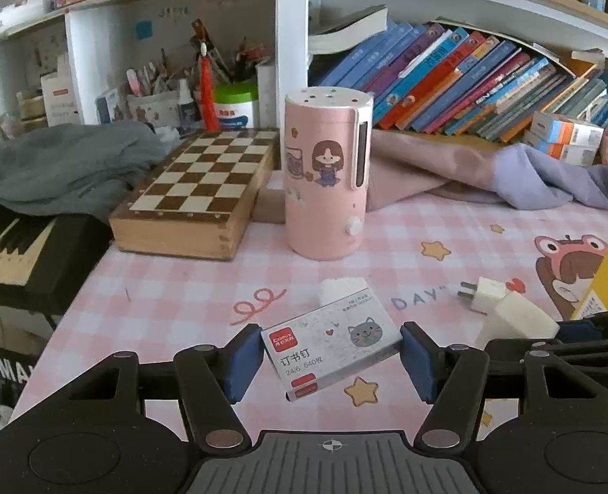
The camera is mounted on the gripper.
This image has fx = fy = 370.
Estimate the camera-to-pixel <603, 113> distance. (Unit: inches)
~19.8 in
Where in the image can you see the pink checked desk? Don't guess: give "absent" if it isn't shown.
<175, 296>
